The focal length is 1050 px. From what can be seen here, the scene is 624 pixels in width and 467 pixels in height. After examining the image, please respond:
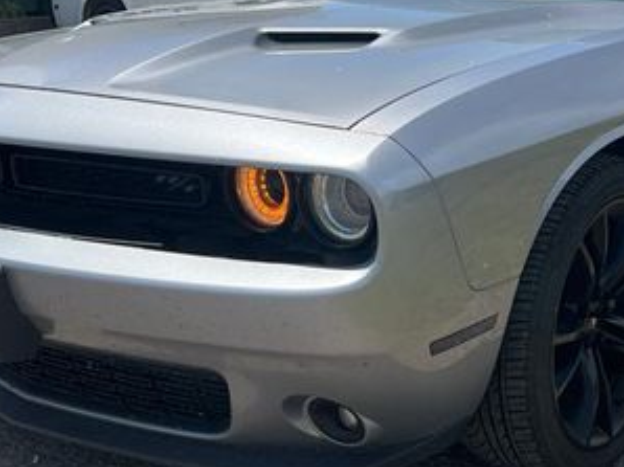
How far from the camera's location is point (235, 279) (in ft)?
6.10

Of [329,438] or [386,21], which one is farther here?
[386,21]

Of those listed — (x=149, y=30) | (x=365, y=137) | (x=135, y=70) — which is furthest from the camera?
(x=149, y=30)

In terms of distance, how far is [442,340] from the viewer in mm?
1898

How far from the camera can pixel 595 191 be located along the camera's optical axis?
2.20 m

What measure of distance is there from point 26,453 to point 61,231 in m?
0.82

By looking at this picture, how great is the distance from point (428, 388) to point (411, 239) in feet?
1.05

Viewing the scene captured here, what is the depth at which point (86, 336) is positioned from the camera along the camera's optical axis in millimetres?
2054

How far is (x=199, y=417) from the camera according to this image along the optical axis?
6.96ft

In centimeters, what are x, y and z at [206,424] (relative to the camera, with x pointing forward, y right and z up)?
(210, -21, -37)

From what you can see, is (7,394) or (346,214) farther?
(7,394)

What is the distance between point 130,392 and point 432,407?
2.10ft

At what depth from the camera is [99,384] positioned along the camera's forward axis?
7.36 feet

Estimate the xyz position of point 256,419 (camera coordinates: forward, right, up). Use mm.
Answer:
(2013, -103, -353)

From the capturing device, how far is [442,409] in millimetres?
1998

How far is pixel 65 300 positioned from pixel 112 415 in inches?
11.9

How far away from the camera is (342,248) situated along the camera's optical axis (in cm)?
186

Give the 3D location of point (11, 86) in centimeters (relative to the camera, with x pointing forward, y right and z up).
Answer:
(228, -63, 31)

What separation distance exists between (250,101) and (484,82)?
17.8 inches

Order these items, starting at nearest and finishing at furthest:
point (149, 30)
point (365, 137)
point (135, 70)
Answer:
point (365, 137), point (135, 70), point (149, 30)

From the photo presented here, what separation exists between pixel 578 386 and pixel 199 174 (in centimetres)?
103

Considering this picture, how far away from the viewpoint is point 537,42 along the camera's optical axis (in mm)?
2302

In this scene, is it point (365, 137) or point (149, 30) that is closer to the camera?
point (365, 137)
